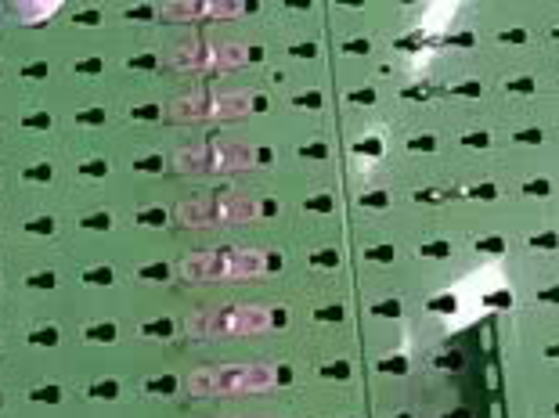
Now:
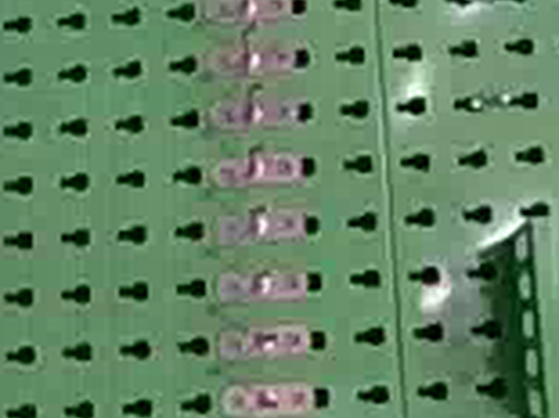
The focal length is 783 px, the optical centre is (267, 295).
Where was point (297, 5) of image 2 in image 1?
[258, 103]
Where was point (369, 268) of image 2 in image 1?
[338, 360]
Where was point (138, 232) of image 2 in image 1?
[106, 329]
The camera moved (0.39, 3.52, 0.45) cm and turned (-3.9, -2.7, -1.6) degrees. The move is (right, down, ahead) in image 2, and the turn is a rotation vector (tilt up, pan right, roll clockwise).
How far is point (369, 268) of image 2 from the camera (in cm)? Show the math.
In image 1: (338, 360)
Lens distortion: small
Without the rotation = (338, 360) rotated by (3.9, 2.7, 1.6) degrees = (374, 309)
Parallax in y = 309 - 268 = 41 px
Pixels from centre = 309 - 295 = 14 px
Depth = (focal length * move down - pixels from centre * move ahead) / parallax = (783 * 3.52 - 14 * 0.45) / 41 = (2756.16 - 6.3) / 41 = 2749.86 / 41 = 67.1 cm
